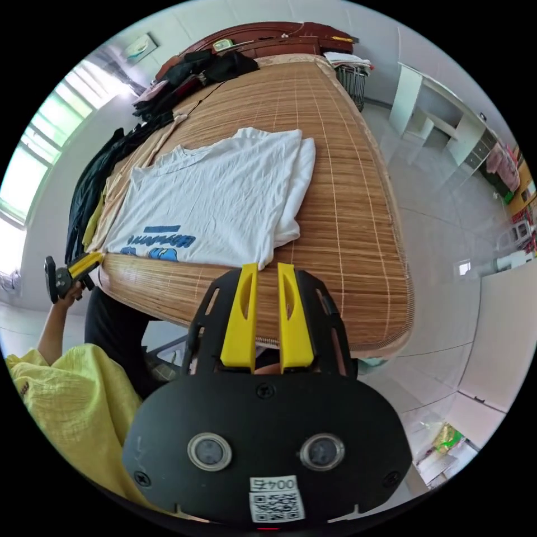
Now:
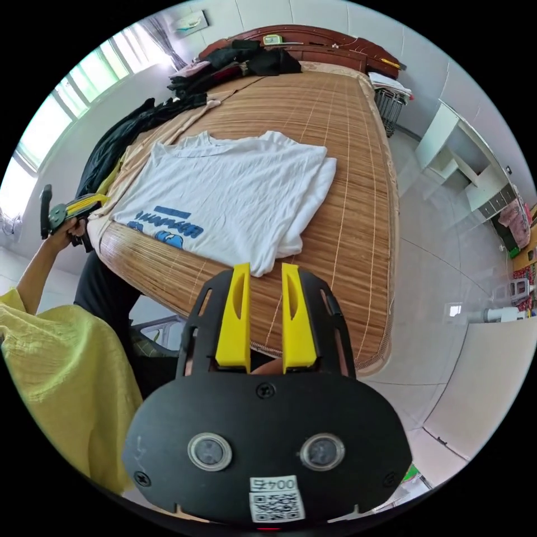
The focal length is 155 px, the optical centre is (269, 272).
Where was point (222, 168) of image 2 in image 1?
[202, 174]
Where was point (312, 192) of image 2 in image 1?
[297, 175]
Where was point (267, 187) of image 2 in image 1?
[250, 181]
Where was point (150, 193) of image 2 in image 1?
[137, 216]
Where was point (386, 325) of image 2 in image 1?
[408, 289]
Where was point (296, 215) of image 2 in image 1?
[286, 200]
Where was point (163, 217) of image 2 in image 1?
[154, 236]
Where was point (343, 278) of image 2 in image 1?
[350, 252]
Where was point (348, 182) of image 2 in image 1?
[330, 157]
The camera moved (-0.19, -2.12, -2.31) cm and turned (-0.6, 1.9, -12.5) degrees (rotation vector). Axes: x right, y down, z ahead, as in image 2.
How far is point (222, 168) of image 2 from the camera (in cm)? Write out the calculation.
Same point in image 1: (202, 174)
Lens distortion: too large to triangulate
Depth by eye: about 46.7 cm
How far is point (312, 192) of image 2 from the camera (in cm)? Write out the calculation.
Same point in image 1: (297, 175)
Lens distortion: too large to triangulate
Depth by eye: about 38.9 cm
